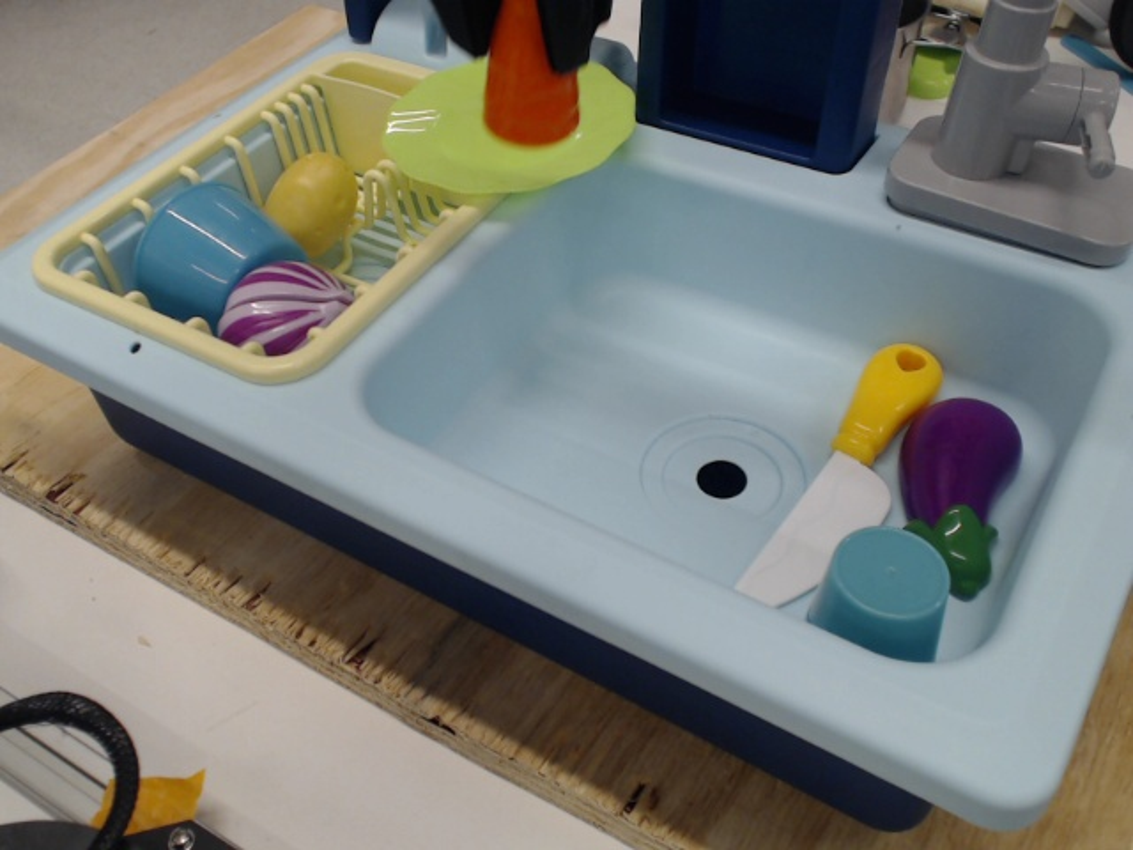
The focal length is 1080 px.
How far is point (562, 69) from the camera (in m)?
0.327
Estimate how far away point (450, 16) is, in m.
0.322
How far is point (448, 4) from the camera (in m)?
0.318
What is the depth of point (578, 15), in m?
0.304
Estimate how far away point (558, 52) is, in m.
0.320
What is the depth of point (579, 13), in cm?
30.3
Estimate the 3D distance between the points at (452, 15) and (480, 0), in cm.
1.4
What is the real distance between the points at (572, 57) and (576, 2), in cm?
2.2
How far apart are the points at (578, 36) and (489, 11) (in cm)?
4.3
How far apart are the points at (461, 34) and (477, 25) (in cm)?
0.8
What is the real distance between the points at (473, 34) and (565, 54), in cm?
3.2
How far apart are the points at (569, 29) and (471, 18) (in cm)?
3.6
